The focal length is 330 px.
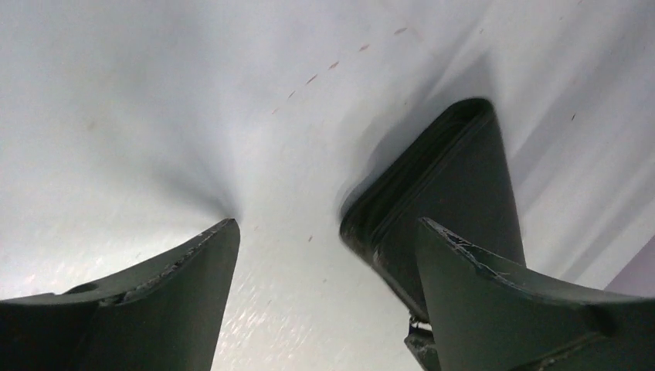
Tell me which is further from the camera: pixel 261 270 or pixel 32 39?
pixel 261 270

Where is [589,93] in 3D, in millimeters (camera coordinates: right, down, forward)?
(196, -70, 248)

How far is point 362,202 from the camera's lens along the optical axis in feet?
0.604

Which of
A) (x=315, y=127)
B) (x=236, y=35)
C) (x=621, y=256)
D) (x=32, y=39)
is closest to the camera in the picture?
(x=32, y=39)

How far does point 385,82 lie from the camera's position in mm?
155

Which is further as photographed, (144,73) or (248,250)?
(248,250)

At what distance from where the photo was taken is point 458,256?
100 millimetres

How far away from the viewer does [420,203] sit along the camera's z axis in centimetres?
18.4

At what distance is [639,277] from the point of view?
2.037 ft

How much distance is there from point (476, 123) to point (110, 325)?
18.0cm

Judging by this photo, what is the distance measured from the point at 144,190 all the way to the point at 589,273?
0.633m

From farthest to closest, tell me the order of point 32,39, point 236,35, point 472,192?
point 472,192 > point 236,35 > point 32,39

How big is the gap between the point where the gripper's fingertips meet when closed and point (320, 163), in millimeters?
32

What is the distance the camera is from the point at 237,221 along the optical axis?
154 mm

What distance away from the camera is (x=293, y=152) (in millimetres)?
150

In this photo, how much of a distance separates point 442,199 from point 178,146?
141 millimetres

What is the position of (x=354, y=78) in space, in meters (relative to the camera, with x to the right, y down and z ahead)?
(0.011, -0.047, 0.146)

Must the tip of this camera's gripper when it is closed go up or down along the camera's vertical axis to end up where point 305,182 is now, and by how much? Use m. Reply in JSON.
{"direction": "up", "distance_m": 0.021}

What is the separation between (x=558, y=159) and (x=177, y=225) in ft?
0.962

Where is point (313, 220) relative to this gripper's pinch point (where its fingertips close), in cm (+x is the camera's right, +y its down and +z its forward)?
(-0.7, -0.1, 2.7)

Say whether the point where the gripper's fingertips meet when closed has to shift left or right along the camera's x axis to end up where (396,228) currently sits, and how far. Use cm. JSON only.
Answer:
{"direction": "right", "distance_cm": 3.8}

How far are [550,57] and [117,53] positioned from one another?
23.0 cm

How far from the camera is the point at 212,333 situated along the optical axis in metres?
0.116

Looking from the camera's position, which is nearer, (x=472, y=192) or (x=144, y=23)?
(x=144, y=23)

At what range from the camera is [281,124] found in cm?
14.0

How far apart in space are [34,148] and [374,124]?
131mm

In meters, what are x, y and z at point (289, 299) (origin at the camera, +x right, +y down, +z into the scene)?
(-0.024, 0.068, 0.200)
